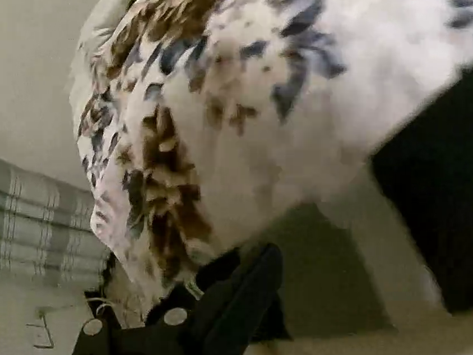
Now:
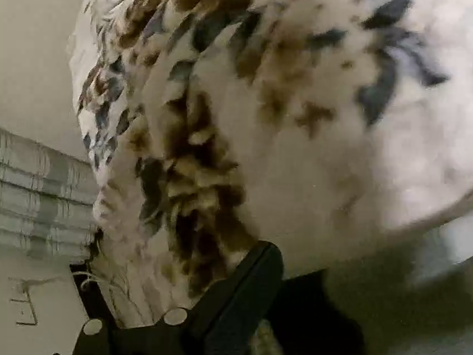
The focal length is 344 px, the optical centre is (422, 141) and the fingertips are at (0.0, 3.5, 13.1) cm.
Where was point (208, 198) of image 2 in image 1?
[174, 196]
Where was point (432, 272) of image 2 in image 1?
[328, 239]
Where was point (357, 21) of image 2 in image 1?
[277, 30]
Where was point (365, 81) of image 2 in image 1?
[280, 80]
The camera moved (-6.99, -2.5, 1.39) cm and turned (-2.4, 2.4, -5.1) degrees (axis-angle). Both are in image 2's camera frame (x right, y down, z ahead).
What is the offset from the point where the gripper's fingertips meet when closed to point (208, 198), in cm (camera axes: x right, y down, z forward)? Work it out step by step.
Same point in image 1: (174, 196)
Lens distortion: too large to triangulate
Depth ≈ 21.3 cm
Right of the camera ≈ -15.5 cm
Down from the camera ≈ 4.1 cm
Offset = (right, down, depth) − fingertips = (-15.5, 4.1, 21.3) − (0.0, 3.5, 13.1) = (-15.5, 0.6, 8.2) cm
If I closed now, would that point be between the fingertips? no
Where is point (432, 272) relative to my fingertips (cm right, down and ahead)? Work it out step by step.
Same point in image 1: (328, 239)
Lens distortion: small
Corrected for the turn = (328, 239) rotated by (2.4, -2.4, 5.1) degrees = (306, 215)
Shift in x = 306 − 432 = -126 px
Pixels from centre = 306 − 422 = -116 px
Depth = (focal length × move right − pixels from centre × move ahead) ÷ shift = (344 × (-6.99) − (-116) × 1.39) ÷ (-126) = (-2404.56 − (-161.24)) ÷ (-126) = -2243.32 ÷ (-126) = 17.8 cm
Right of the camera ≈ 0.6 cm
Down from the camera ≈ 7.1 cm
Offset = (right, down, depth) − fingertips = (0.6, 7.1, 17.8) − (0.0, 3.5, 13.1) = (0.6, 3.6, 4.7) cm
If I closed now, would that point be between the fingertips? no
